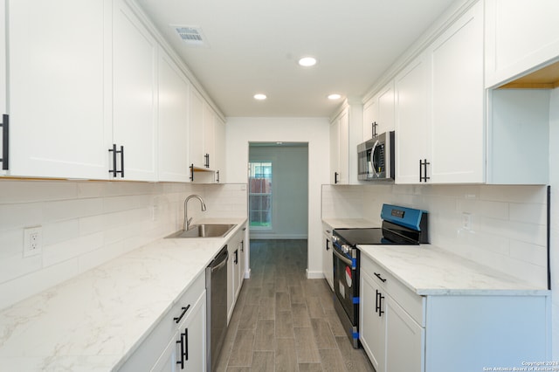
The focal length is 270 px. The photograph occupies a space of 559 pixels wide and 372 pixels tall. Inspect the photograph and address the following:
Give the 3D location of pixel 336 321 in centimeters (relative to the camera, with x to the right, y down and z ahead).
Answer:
(59, 139, 276)

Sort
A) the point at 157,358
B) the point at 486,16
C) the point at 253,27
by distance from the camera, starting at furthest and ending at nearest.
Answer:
the point at 253,27
the point at 486,16
the point at 157,358

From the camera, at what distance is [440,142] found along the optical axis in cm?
162

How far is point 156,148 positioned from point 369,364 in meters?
2.25

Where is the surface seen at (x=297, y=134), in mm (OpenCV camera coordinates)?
(268, -778, 4023)

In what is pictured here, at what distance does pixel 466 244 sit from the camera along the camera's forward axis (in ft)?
5.96

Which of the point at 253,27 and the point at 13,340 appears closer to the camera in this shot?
the point at 13,340

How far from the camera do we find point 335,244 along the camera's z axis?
2.82m

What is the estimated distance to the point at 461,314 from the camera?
1314mm

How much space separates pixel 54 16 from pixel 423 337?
2.01 m

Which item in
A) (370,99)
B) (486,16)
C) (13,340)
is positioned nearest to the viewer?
(13,340)

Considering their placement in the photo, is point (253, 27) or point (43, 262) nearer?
point (43, 262)

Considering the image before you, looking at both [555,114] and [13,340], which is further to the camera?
[555,114]

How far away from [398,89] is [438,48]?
524 millimetres

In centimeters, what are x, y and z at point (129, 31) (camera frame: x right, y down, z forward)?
(-77, -80, 138)

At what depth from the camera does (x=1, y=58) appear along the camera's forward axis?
717 millimetres

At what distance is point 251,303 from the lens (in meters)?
3.18

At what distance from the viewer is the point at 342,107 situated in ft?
10.9

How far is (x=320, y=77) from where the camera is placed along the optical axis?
8.20ft

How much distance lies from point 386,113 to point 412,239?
1134 mm

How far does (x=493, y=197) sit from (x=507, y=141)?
1.54 feet

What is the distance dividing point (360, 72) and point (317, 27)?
868 millimetres

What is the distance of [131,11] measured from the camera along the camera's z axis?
1.39 meters
